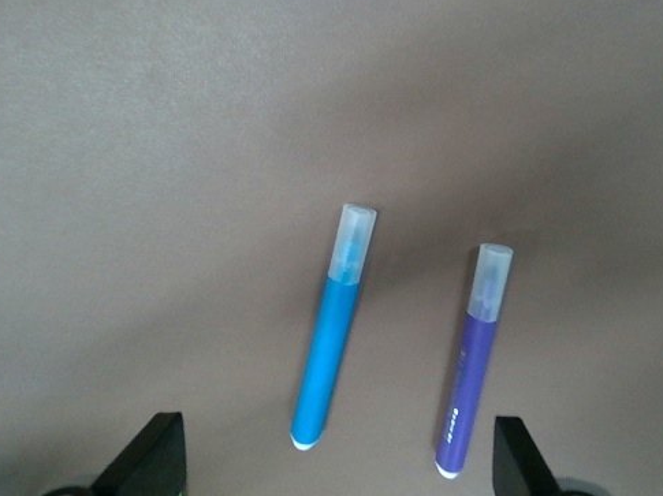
Query: Should I advise someone starting from the blue marker near (358, 219) to search to the right in the image for the purple marker near (492, 264)?
[1] no
[2] yes
Result: 2
Query: Told to pick the object farther left in the photo, which should the robot choose: the purple marker near (492, 264) or the blue marker near (358, 219)?
[1] the purple marker
[2] the blue marker
Result: 2
